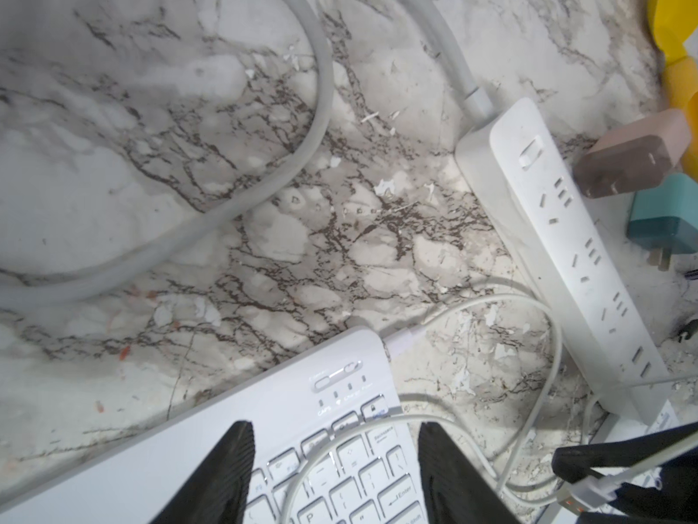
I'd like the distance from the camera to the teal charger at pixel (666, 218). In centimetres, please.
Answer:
21.8 centimetres.
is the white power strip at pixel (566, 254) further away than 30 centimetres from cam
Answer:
Nope
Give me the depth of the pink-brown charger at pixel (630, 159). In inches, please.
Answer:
Depth: 7.3 inches.
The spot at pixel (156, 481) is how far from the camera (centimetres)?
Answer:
Somewhere near 11.7 centimetres.
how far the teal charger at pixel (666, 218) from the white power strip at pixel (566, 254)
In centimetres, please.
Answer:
10.8 centimetres
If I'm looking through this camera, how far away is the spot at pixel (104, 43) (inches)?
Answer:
Maybe 4.5 inches.
